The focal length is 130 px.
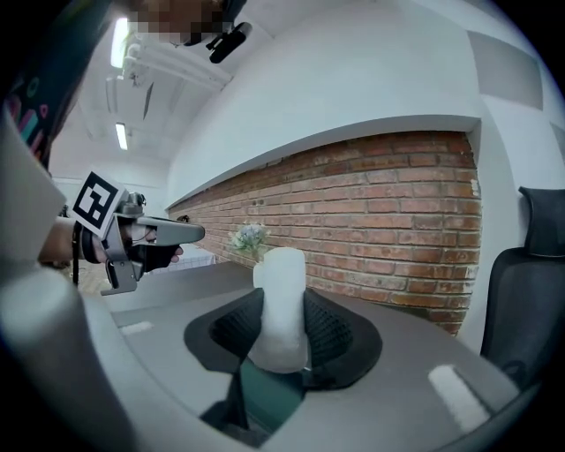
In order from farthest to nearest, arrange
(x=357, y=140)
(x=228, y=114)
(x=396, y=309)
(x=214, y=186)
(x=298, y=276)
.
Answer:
(x=214, y=186) > (x=228, y=114) > (x=357, y=140) > (x=396, y=309) > (x=298, y=276)

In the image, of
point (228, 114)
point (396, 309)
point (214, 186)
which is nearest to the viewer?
point (396, 309)

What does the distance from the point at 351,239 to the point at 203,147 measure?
1648 millimetres

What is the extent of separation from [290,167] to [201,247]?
4.525 ft

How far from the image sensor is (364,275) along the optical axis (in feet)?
1.509

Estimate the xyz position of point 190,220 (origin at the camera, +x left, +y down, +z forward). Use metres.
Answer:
(1.414, -0.051, 1.755)

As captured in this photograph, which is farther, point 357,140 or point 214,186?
point 214,186

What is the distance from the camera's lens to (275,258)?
0.103m

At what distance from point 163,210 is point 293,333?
4.748m

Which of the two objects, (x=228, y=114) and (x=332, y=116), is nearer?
(x=332, y=116)

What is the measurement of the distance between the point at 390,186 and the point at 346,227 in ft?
0.767

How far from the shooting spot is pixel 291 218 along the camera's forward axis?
0.676m

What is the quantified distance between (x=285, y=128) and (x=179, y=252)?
63.3cm

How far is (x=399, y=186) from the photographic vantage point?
0.390 m

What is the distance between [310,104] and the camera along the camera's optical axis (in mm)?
464

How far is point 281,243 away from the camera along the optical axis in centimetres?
71.1

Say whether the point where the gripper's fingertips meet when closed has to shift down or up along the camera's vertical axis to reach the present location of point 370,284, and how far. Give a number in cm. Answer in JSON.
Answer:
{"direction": "down", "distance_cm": 18.7}

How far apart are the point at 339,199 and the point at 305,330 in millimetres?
530

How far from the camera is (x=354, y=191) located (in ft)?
1.624

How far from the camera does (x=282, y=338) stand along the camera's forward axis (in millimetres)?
80

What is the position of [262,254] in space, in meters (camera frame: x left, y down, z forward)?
(0.105, 0.150, 0.627)

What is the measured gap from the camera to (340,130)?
1.357 feet

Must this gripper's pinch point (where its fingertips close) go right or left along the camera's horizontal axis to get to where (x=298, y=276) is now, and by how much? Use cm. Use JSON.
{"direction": "right", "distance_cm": 1.8}

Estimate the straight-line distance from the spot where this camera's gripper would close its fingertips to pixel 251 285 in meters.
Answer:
0.577

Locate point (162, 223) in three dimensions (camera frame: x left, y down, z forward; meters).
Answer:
(0.154, 0.000, 0.134)

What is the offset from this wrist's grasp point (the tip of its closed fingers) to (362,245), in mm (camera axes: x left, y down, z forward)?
(-311, 34, 366)

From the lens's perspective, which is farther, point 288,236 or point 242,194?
point 242,194
